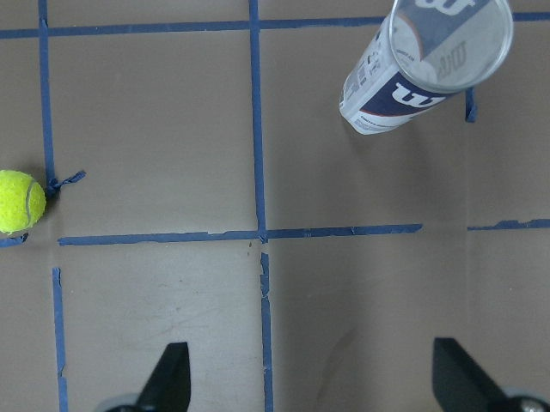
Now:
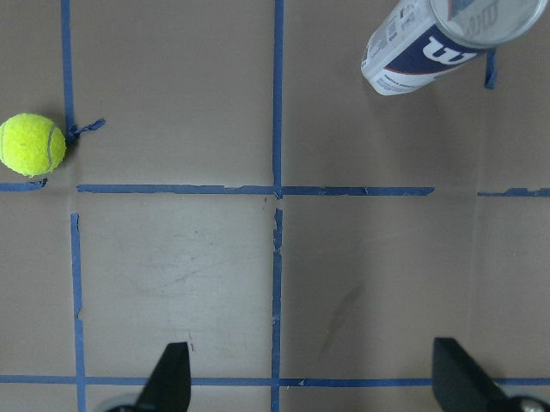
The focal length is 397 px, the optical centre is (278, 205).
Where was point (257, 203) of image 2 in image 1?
[242, 249]
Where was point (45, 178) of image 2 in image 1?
[26, 233]
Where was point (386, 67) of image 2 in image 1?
[361, 109]
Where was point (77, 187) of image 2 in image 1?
[59, 240]
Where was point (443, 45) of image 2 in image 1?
[410, 91]
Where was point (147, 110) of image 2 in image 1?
[127, 160]
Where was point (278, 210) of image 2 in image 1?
[263, 255]
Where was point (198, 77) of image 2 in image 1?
[178, 125]
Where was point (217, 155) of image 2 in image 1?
[200, 202]
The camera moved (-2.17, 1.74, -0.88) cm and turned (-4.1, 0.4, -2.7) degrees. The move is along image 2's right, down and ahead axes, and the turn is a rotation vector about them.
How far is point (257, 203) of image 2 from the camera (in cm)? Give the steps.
Same point in image 1: (242, 249)
Lens distortion: small
Corrected for the turn = (242, 249) rotated by (4.1, -0.4, 2.7) degrees = (238, 219)
Shift in x = 238 − 257 = -19 px
Pixels from centre = 238 − 278 = -40 px
Depth = (focal length × move right − pixels from centre × move ahead) ÷ shift = (397 × (-2.17) − (-40) × (-0.88)) ÷ (-19) = (-861.49 − 35.2) ÷ (-19) = -896.69 ÷ (-19) = 47.2 cm
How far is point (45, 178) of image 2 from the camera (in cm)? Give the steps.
Same point in image 1: (26, 233)
Lens distortion: small
Corrected for the turn = (26, 233) rotated by (4.1, -0.4, 2.7) degrees = (22, 193)
Shift in x = 22 − 45 = -23 px
Pixels from centre = 22 − 278 = -256 px
Depth = (focal length × move right − pixels from centre × move ahead) ÷ shift = (397 × (-2.17) − (-256) × (-0.88)) ÷ (-23) = (-861.49 − 225.28) ÷ (-23) = -1086.77 ÷ (-23) = 47.3 cm
